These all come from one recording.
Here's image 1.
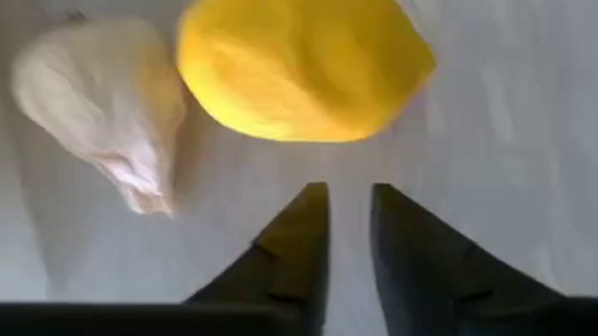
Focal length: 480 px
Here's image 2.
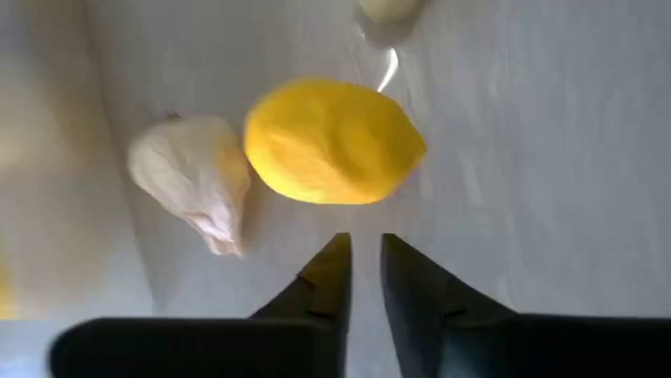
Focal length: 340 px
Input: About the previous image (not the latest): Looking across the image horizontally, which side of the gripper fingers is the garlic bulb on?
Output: left
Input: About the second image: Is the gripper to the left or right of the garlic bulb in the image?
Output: right
